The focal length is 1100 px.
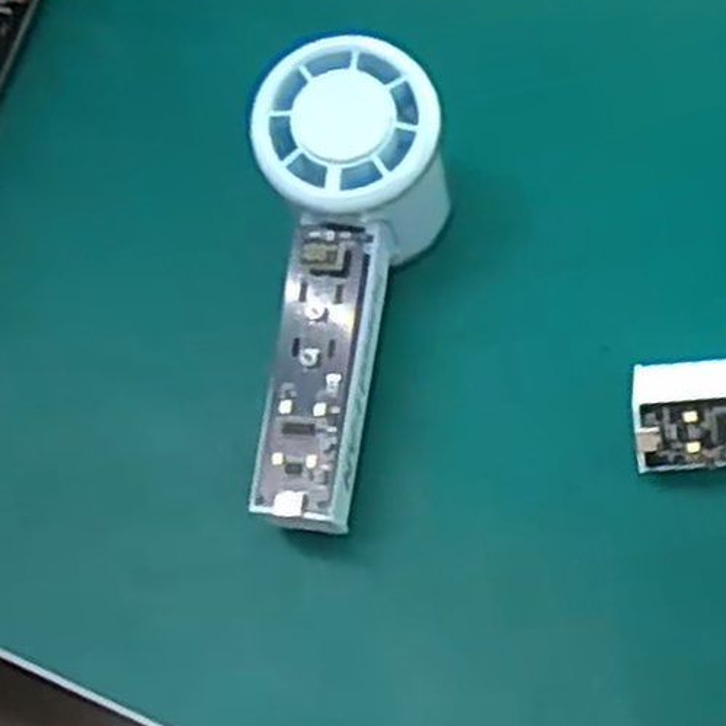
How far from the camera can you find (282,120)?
35.9 centimetres

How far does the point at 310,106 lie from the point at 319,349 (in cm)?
7.5

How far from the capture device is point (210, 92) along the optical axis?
17.75 inches

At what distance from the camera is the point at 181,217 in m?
0.43

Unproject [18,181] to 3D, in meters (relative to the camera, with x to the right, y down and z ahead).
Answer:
(-0.123, -0.064, 0.439)

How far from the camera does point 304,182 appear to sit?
35.3cm

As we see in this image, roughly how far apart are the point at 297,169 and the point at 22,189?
0.433 ft

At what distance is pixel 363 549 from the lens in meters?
0.36

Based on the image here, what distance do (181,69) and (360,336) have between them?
15.7cm

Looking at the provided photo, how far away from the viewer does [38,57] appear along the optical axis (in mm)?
457

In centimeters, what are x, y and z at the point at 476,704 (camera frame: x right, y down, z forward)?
(3.5, 10.7, 33.3)

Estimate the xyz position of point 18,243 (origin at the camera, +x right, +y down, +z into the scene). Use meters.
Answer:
(-0.122, -0.041, 0.431)

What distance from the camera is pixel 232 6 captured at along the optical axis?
0.46m

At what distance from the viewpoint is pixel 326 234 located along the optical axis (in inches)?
14.04

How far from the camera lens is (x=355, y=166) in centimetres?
35.2
